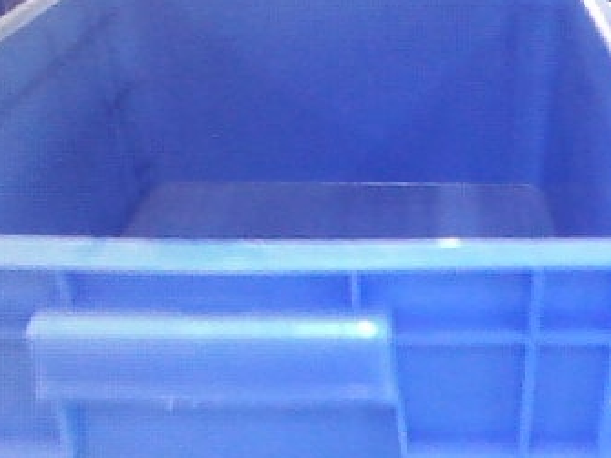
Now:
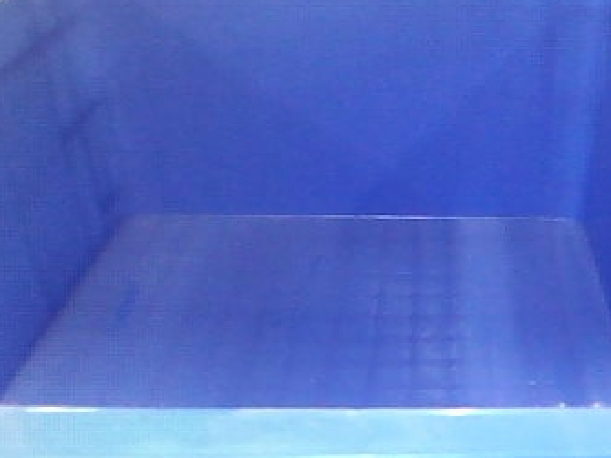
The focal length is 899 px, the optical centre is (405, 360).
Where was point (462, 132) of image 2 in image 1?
[441, 110]
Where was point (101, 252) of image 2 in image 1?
[136, 212]
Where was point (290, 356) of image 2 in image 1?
hidden
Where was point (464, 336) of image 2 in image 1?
hidden
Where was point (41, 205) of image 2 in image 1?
[92, 167]
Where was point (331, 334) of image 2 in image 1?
hidden
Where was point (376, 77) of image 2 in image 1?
[368, 64]
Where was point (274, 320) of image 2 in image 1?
hidden
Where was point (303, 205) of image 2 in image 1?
[307, 174]
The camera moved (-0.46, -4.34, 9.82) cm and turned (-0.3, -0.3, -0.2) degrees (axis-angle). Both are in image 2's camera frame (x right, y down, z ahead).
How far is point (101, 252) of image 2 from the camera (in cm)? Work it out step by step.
In image 1: (136, 212)
Lens distortion: small
With the camera's turn undone = (136, 212) rotated by (0.3, 0.3, 0.2) degrees = (141, 206)
Parallax in y = 206 - 252 = -46 px
Pixels from centre = 206 - 360 = -154 px
Depth = (focal length * move down - pixels from centre * move ahead) / parallax = (899 * (-4.34) - (-154) * 9.82) / (-46) = (-3901.66 - (-1512.28)) / (-46) = -2389.38 / (-46) = 51.9 cm
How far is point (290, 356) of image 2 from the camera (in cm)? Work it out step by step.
In image 1: hidden, so can't triangulate
Estimated depth: about 44.8 cm
